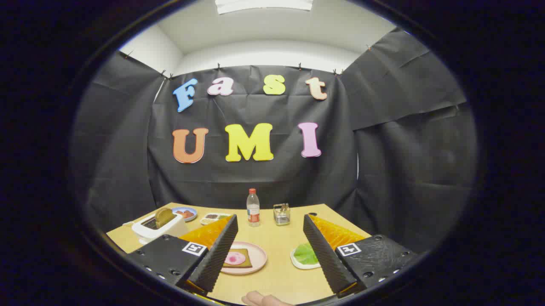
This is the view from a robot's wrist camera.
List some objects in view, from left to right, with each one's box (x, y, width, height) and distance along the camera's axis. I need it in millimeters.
1. black curtain: [149, 66, 208, 145], 1052 mm
2. colorful letter: [172, 128, 37, 35], 887 mm
3. colorful letter: [173, 78, 25, 34], 910 mm
4. colorful letter: [207, 77, 27, 19], 985 mm
5. colorful letter: [225, 123, 49, 39], 1011 mm
6. plastic bottle: [247, 188, 13, 39], 603 mm
7. colorful letter: [263, 75, 22, 20], 1042 mm
8. metal wire basket: [273, 203, 17, 23], 625 mm
9. green lettuce leaf: [294, 243, 24, 22], 350 mm
10. colorful letter: [298, 122, 23, 36], 1039 mm
11. colorful letter: [305, 77, 22, 23], 1063 mm

